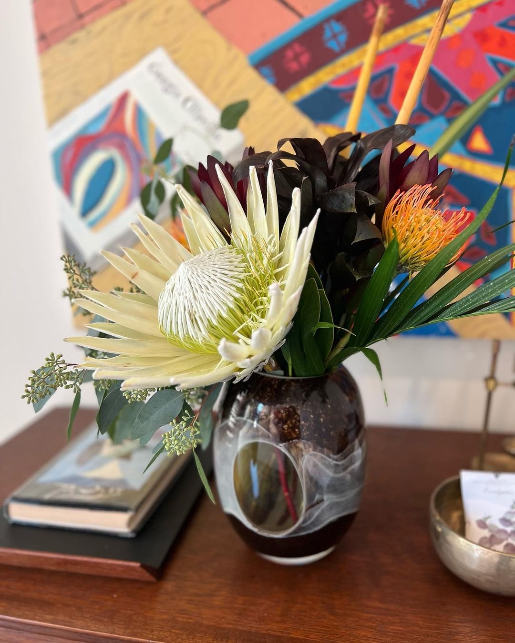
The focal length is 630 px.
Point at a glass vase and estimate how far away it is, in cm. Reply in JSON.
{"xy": [291, 464], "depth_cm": 70.8}
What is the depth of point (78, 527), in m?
0.849
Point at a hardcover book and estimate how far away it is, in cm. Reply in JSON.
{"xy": [96, 487], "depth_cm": 89.3}
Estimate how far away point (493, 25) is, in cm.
92.1
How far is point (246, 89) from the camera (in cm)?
102.8
